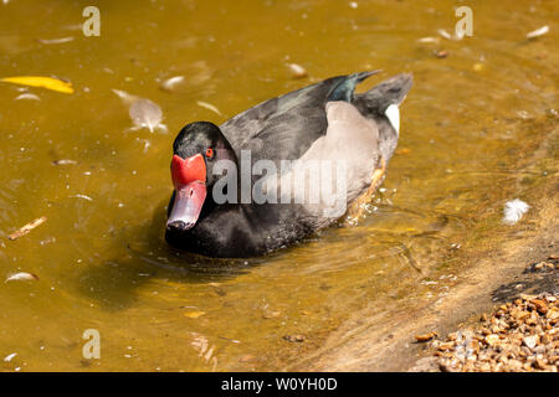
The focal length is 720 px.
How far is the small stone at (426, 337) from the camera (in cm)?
369.5
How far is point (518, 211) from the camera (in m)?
5.08
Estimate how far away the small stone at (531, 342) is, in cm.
344.1
